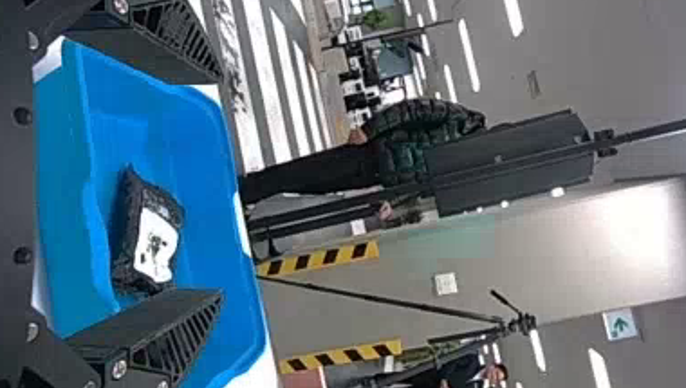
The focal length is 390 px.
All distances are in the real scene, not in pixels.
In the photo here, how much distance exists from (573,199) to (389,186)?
44.74 inches

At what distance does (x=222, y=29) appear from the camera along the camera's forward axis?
2.704m

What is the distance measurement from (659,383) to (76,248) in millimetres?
4050

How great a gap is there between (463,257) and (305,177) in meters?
1.094

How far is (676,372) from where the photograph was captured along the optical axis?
2.743m

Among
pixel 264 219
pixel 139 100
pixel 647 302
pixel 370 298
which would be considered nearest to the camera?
pixel 139 100

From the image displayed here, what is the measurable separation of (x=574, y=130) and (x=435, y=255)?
1113 millimetres

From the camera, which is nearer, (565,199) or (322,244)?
(565,199)

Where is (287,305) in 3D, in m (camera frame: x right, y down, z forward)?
(-0.354, 0.728, 2.591)

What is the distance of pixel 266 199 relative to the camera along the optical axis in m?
2.762

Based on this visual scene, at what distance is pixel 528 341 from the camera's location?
17.805 feet

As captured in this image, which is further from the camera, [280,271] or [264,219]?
[280,271]

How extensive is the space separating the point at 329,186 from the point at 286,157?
1.439 metres

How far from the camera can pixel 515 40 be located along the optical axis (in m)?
4.559

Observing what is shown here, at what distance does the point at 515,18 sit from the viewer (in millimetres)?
4276

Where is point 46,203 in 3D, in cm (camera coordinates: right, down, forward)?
(-21.8, 0.6, 29.9)

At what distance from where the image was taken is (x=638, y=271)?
88.11 inches

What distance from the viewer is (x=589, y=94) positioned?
316.5 centimetres

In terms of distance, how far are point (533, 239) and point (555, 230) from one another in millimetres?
140

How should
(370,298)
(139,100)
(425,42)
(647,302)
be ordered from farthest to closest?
(425,42) → (647,302) → (370,298) → (139,100)

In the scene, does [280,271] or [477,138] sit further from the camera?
[280,271]

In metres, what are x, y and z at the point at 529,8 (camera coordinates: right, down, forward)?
(1.988, -1.981, 3.995)

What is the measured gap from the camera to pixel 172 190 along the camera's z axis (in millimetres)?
496
